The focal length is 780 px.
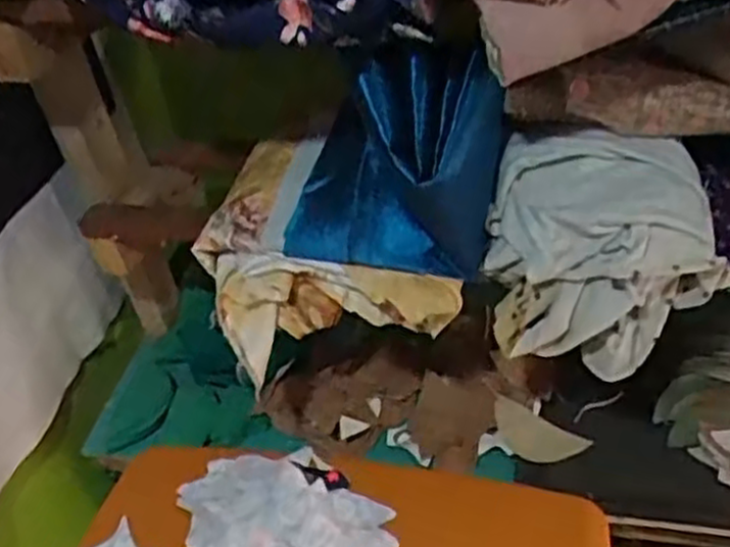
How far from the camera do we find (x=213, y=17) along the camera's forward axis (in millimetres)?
600

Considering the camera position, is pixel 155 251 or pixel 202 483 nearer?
pixel 202 483

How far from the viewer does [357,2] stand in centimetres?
59.7

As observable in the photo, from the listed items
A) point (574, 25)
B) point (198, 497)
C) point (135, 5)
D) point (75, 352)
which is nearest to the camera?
point (574, 25)

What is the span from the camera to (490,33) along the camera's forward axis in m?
0.569

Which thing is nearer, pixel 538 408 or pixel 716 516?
pixel 716 516

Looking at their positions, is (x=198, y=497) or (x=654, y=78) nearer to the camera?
(x=654, y=78)

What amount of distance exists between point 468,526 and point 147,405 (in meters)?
0.462

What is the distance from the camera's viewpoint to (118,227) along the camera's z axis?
0.878m

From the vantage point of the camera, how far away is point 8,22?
715 mm

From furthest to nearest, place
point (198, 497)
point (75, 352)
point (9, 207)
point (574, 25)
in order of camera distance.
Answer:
point (75, 352) > point (9, 207) > point (198, 497) > point (574, 25)

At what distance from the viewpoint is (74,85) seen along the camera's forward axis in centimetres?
84.6

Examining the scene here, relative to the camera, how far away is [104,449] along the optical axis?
0.946m

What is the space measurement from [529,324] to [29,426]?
23.56 inches

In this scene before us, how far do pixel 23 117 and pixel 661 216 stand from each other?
669 mm

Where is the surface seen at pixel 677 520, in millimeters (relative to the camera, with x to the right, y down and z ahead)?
(318, 252, 790)

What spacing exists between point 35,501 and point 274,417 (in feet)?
1.160

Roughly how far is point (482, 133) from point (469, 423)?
0.377 m

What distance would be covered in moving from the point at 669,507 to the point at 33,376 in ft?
2.388

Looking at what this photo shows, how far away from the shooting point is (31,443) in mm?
923

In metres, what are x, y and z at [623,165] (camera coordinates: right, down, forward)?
(0.218, -0.091, 0.656)

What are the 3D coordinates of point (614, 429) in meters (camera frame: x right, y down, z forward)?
(0.276, 0.173, 0.863)

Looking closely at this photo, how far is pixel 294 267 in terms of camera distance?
70.8cm
